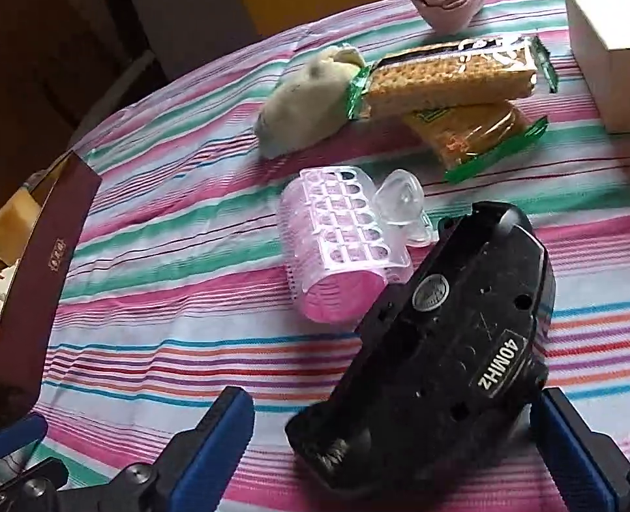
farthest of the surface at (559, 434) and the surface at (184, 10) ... surface at (184, 10)
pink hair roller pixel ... (338, 240)
